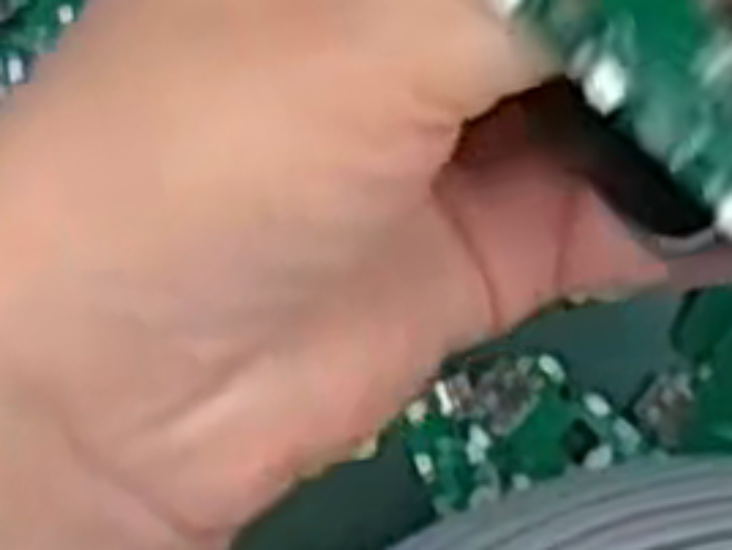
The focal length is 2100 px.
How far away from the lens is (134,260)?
218 mm

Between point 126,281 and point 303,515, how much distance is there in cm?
32.6

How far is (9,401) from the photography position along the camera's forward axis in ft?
0.73

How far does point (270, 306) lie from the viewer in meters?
0.22

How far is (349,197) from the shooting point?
21.7 centimetres

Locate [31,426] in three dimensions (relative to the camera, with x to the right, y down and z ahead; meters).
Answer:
(-0.036, 0.016, 0.224)

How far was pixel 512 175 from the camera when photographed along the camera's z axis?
0.858ft

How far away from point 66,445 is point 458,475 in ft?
1.03

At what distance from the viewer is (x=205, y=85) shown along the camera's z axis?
21.3 centimetres

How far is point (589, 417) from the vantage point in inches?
20.81

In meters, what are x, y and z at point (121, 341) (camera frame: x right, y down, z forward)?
(-0.026, 0.007, 0.221)

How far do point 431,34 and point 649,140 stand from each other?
2.5 cm

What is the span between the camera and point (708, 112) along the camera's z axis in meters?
0.22

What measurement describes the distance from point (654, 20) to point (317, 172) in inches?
1.47

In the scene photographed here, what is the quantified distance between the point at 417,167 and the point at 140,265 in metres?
0.03

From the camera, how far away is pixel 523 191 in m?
0.26

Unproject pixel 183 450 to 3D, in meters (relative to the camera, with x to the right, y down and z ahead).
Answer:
(-0.020, 0.019, 0.233)
